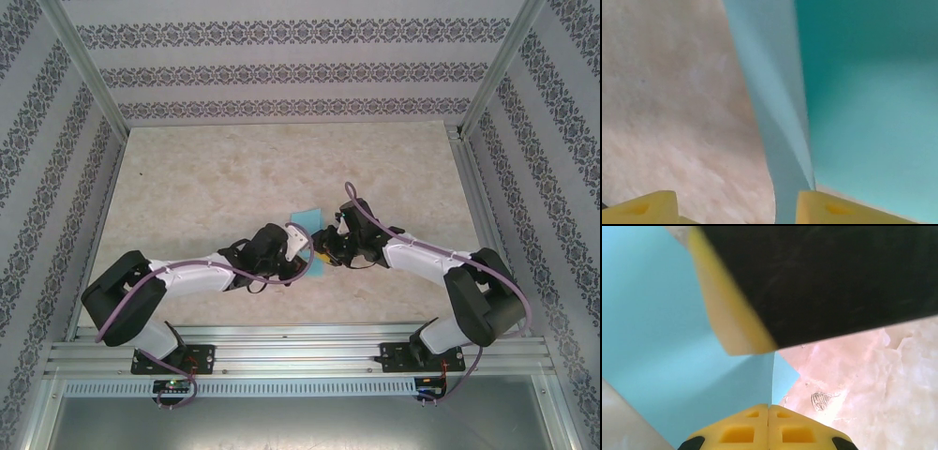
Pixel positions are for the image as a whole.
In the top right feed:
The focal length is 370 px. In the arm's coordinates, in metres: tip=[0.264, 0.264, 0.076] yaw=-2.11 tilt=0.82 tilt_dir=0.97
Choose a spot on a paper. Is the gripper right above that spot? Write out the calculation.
Paper: pixel (877, 26)
Spot straight below the gripper: (870, 115)
Offset right in the image ≈ -0.002 m
Offset up in the image ≈ 0.034 m
Image right, in the arm's axes = (cos(yaw), sin(yaw)) = (cos(-2.11), sin(-2.11)) = (-0.513, -0.858)
Image up, in the arm's axes = (-sin(yaw), cos(yaw)) = (0.858, -0.513)
Move = offset right · image right + offset up · image up = -0.002 · (-0.513, -0.858) + 0.034 · (0.858, -0.513) = (0.030, -0.016) m
New position = tip + move = (0.264, 0.264) + (0.030, -0.016) = (0.294, 0.248) m
Distance to move = √(0.030² + (-0.016)²) = 0.034 m
Lined up (within 0.02 m)? 0.034 ≥ 0.02, so no
